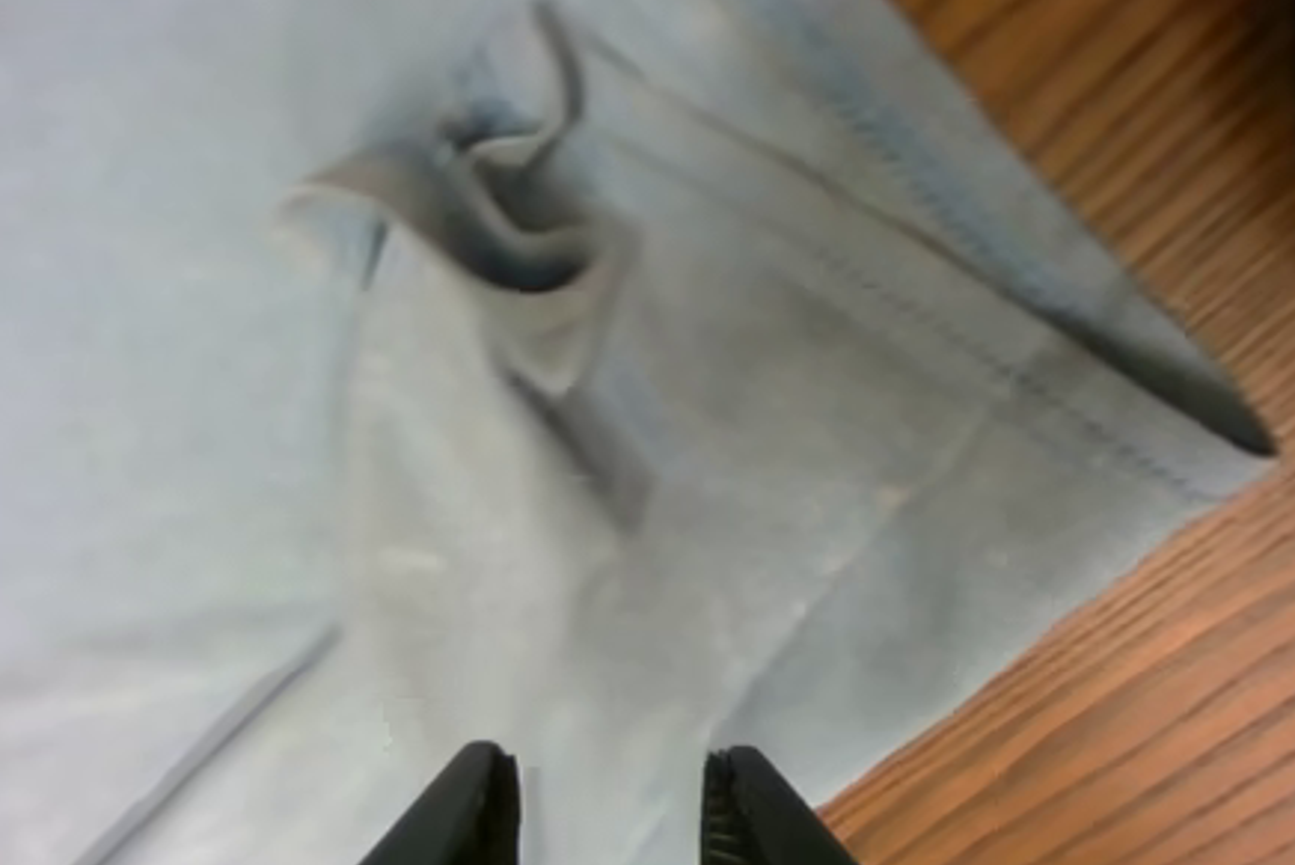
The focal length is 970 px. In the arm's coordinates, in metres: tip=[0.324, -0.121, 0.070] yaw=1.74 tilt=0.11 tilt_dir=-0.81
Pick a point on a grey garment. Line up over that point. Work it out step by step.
Grey garment: at (723, 488)
Going straight down, the gripper lands at: (650, 435)
Error right in the image ~ 0.013 m
Error up in the image ~ -0.008 m
Image right, in the arm's axes = (cos(yaw), sin(yaw)) = (cos(1.74), sin(1.74)) = (-0.168, 0.986)
Image up, in the arm's axes = (-sin(yaw), cos(yaw)) = (-0.986, -0.168)
Move = error right * image right + error up * image up = 0.013 * (-0.168, 0.986) + (-0.008) * (-0.986, -0.168) = (0.006, 0.014) m
New position = tip + move = (0.324, -0.121) + (0.006, 0.014) = (0.330, -0.107) m
Distance to move = sqrt(0.006**2 + 0.014**2) = 0.015 m
Lined up before moving (within 0.02 m)? 0.015 < 0.02, so yes
